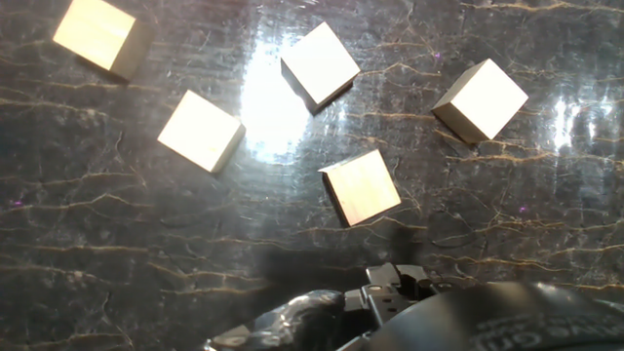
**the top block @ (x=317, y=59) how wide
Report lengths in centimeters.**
4.7 cm

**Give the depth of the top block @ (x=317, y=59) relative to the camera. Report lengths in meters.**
0.369 m

